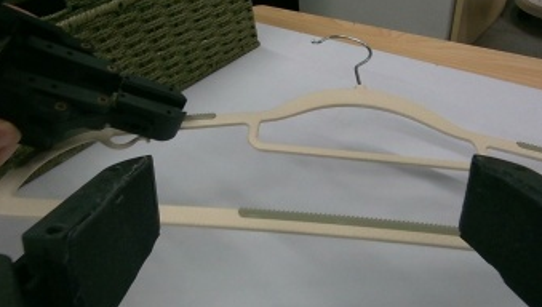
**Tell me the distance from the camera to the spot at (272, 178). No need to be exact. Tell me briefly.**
The depth is 289 millimeters.

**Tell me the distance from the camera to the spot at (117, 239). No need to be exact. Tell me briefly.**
The depth is 74 millimeters.

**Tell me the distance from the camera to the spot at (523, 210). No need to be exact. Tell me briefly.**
The depth is 75 millimeters.

